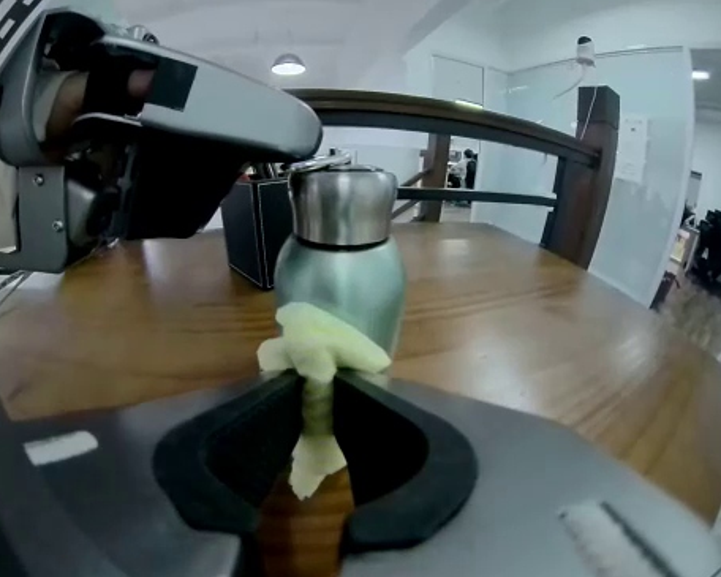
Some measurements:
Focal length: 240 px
Question: Is point (403, 45) at a shallower depth than point (373, 187)? True or false?
Answer: false

Question: How far away from the viewer does point (517, 367) sit?
Answer: around 183 millimeters

Question: Could you check which is nearer to the camera, point (228, 332) or point (347, 81)?
Answer: point (228, 332)

Question: Pick the nearer of point (182, 367) and point (245, 206).
Answer: point (182, 367)

